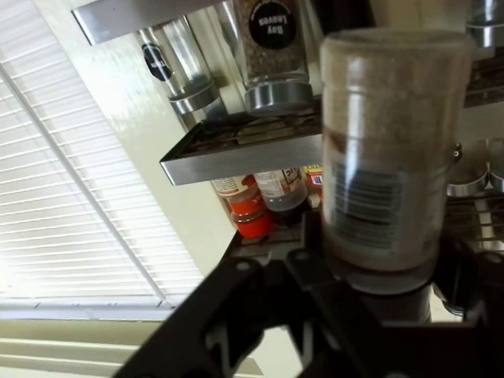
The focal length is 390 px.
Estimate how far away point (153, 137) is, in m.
0.397
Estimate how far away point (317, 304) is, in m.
0.093
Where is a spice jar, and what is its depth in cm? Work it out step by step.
Location: (261, 24)
Edge pixels: (236, 61), (305, 50)
Span in the image = √((305 − 236)² + (61 − 50)²) = 70 px
Real span ≈ 4.5 cm
Distance from the camera = focal length × real span ÷ span in the image = 390 × 4.5 ÷ 70 = 25.1 cm
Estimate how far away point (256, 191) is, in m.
0.391
